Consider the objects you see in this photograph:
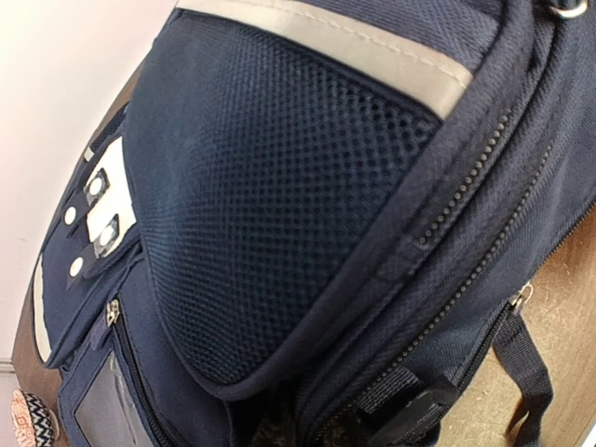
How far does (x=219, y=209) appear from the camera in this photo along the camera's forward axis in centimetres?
8.8

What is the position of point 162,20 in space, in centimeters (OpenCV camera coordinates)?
(-26.3, -39.0, 44.5)

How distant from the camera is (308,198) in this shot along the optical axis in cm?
7.2

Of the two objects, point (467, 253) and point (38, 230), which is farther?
point (38, 230)

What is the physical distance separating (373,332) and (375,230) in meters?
0.022

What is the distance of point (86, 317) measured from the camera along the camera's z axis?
0.159 metres

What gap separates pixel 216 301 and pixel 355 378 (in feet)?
0.146

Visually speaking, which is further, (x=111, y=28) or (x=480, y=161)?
(x=111, y=28)

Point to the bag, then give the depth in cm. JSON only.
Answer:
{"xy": [298, 433], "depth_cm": 6.9}

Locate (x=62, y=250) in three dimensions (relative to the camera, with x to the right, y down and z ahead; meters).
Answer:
(-0.185, 0.013, 0.190)

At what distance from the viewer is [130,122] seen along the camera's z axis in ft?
0.522

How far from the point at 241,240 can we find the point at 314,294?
1.02 inches

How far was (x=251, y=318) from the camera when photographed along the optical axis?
0.255ft

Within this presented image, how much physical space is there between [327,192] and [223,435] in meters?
0.102

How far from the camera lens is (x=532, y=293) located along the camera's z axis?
0.162 metres

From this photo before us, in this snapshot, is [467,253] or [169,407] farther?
[169,407]

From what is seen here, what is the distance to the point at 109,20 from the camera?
0.375 metres

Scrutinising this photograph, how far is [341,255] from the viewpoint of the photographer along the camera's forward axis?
0.214ft
